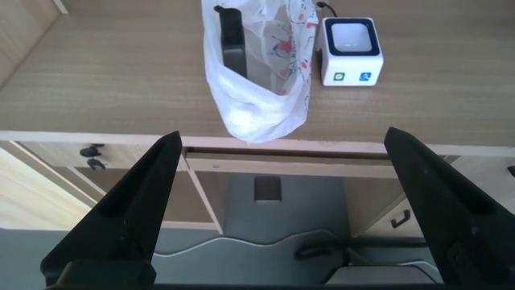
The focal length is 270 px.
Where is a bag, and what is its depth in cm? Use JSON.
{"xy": [261, 101], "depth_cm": 32.2}
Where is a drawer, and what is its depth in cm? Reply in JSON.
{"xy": [121, 155], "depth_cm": 49.6}
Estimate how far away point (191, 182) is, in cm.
102.5
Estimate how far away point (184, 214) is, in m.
0.967
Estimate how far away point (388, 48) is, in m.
0.539
